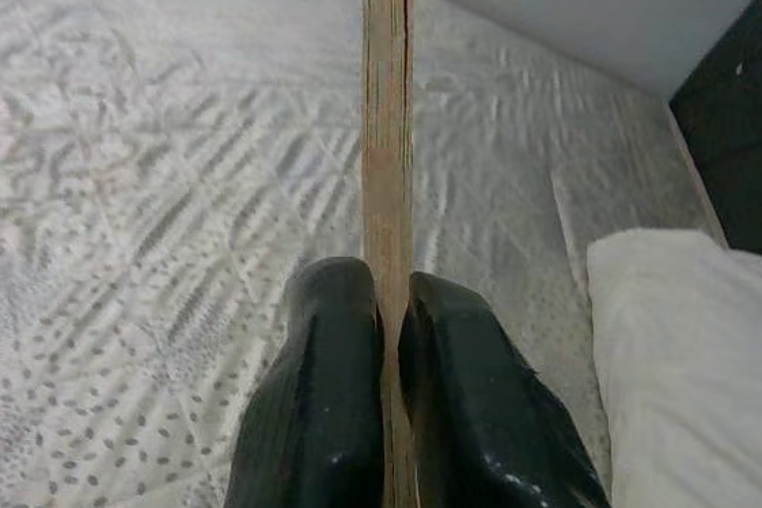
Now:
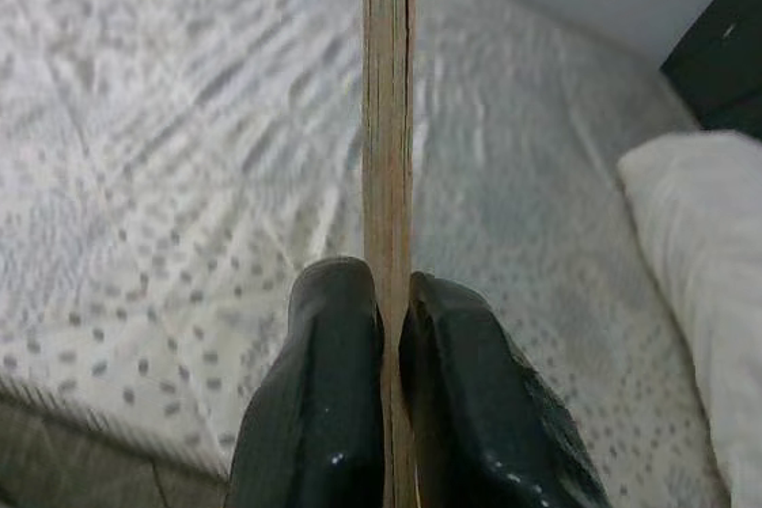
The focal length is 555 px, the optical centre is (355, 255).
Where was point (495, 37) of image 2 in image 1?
[482, 92]
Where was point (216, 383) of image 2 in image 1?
out of view
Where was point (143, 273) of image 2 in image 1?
[51, 482]
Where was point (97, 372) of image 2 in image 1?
out of view
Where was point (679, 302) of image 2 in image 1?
[611, 436]
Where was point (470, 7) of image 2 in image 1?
[462, 54]
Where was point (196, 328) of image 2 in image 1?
out of view
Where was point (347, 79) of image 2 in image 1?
[300, 190]
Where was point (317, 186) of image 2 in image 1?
[243, 343]
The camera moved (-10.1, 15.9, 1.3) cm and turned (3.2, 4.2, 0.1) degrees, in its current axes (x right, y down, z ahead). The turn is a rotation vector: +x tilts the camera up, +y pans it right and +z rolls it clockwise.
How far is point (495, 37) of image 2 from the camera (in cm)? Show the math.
In image 1: (482, 92)
Lens distortion: small
Corrected for the turn = (482, 92) rotated by (-3.2, -4.2, -0.1) degrees = (438, 127)
Parallax in y = 127 - 37 = 90 px
Pixels from centre = 127 - 255 = -128 px
Depth = (focal length × move down - pixels from centre × move ahead) / parallax = (555 × 15.9 - (-128) × 1.3) / 90 = (8824.5 - (-166.4)) / 90 = 8990.9 / 90 = 99.9 cm
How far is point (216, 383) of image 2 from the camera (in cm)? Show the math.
In image 1: out of view, so can't triangulate
Estimated depth ≈ 29.5 cm
